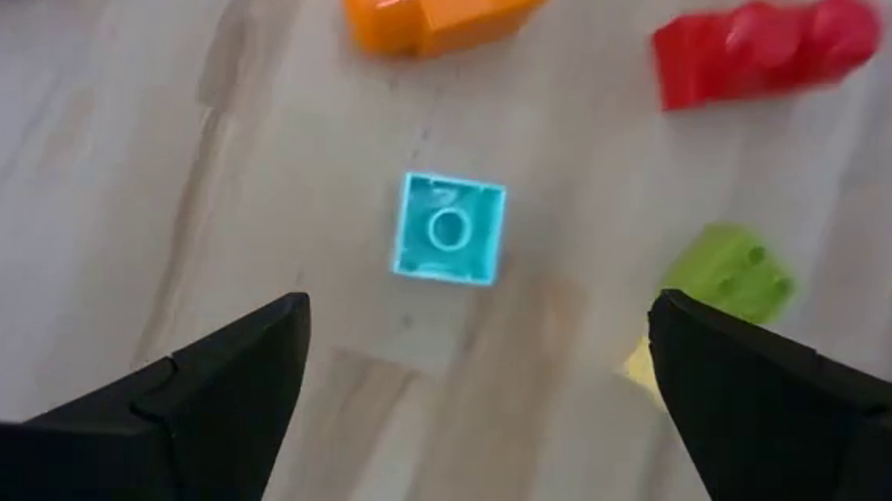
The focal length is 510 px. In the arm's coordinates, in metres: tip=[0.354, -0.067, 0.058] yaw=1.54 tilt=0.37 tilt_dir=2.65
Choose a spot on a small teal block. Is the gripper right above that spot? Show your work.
Small teal block: pixel (451, 229)
Spot straight below the gripper: (437, 280)
Error right in the image ≈ 0.006 m
Error up in the image ≈ 0.015 m
Image right, in the arm's axes = (cos(yaw), sin(yaw)) = (cos(1.54), sin(1.54)) = (0.031, 1.000)
Image up, in the arm's axes = (-sin(yaw), cos(yaw)) = (-1.000, 0.031)
Move = error right * image right + error up * image up = 0.006 * (0.031, 1.000) + 0.015 * (-1.000, 0.031) = (-0.015, 0.006) m
Goal = tip + move = (0.354, -0.067) + (-0.015, 0.006) = (0.339, -0.061) m
Length of the move = sqrt((-0.015)^2 + 0.006^2) = 0.016 m
Lined up (within 0.02 m)? 0.016 < 0.02, so yes
